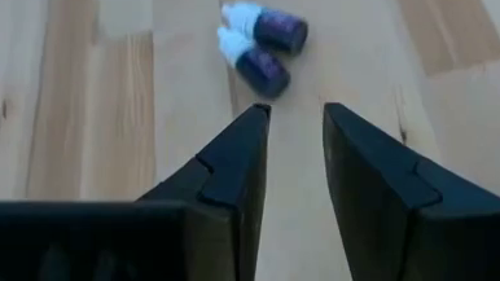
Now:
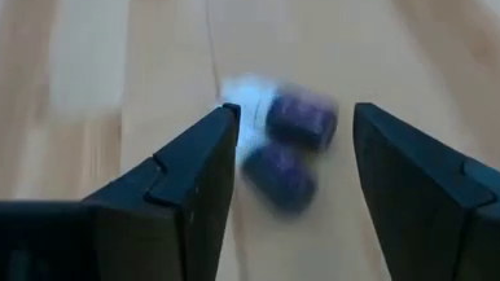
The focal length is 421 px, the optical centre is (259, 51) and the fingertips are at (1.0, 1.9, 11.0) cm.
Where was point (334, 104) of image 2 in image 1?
[304, 20]
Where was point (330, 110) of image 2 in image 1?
[301, 25]
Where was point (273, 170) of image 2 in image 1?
[256, 69]
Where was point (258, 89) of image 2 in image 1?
[247, 11]
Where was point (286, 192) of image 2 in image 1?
[264, 83]
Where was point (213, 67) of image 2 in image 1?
out of view
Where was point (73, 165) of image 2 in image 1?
[121, 76]
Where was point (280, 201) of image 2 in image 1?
[261, 90]
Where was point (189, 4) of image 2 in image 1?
out of view
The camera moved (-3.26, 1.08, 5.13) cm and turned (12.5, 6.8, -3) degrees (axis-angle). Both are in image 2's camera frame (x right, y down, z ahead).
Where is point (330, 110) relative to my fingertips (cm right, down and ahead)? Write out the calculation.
Same point in image 1: (301, 25)
Lens distortion: small
With the camera's turn undone = (301, 25) rotated by (-12.5, -6.8, 3) degrees = (250, 118)
Parallax in x = 250 - 330 = -80 px
Pixels from centre = 250 - 259 = -9 px
Depth = (focal length * move right - pixels from centre * move ahead) / parallax = (421 * (-3.26) - (-9) * 5.13) / (-80) = (-1372.46 - (-46.17)) / (-80) = -1326.29 / (-80) = 16.6 cm
Right of the camera = (x - centre x) * depth / focal length = (330 - 259) * 16.6 / 421 = 2.8 cm
Down from the camera = (y - centre y) * depth / focal length = (110 - 51) * 16.6 / 421 = 2.3 cm
Offset = (right, down, depth) - fingertips = (2.8, 2.3, 16.6) - (1.0, 1.9, 11.0) = (1.8, 0.4, 5.6) cm
Between the fingers? no
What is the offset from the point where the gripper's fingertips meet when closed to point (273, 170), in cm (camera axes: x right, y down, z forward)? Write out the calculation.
Same point in image 1: (256, 69)
Lens distortion: small
With the camera's turn undone = (256, 69) rotated by (-12.5, -6.8, 3) degrees = (201, 162)
Parallax in x = 201 - 273 = -72 px
Pixels from centre = 201 - 259 = -58 px
Depth = (focal length * move right - pixels from centre * move ahead) / parallax = (421 * (-3.26) - (-58) * 5.13) / (-72) = (-1372.46 - (-297.54)) / (-72) = -1074.92 / (-72) = 14.9 cm
Right of the camera = (x - centre x) * depth / focal length = (273 - 259) * 14.9 / 421 = 0.5 cm
Down from the camera = (y - centre y) * depth / focal length = (170 - 51) * 14.9 / 421 = 4.2 cm
Offset = (right, down, depth) - fingertips = (0.5, 4.2, 14.9) - (1.0, 1.9, 11.0) = (-0.5, 2.3, 3.9) cm
Between the fingers? no
